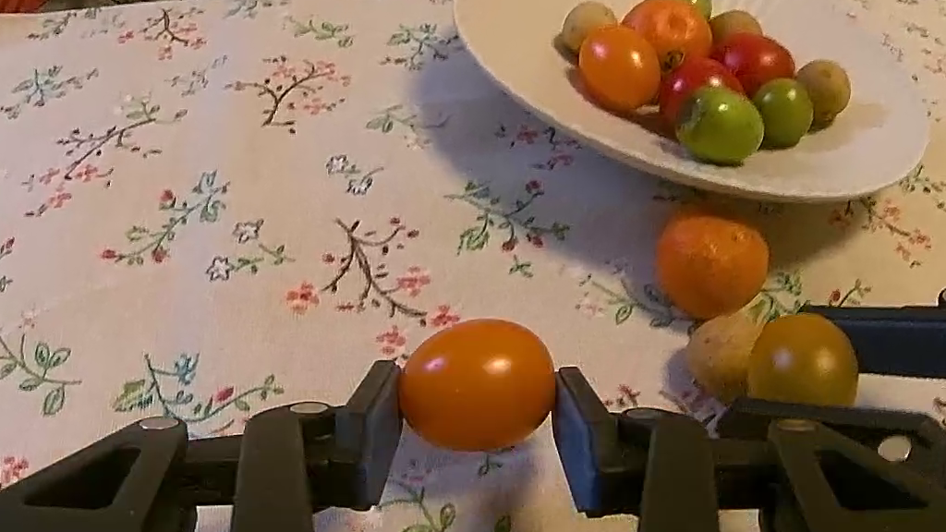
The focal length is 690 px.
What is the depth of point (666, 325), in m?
0.214
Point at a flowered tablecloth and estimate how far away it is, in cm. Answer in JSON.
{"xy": [146, 183], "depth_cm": 24.5}
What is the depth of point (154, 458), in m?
0.082
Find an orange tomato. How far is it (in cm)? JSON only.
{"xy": [476, 383], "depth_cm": 13.9}
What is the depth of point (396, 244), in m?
0.232
